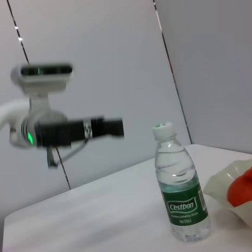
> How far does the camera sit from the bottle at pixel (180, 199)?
0.461 m.
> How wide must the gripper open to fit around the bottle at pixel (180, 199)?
0.058 m.
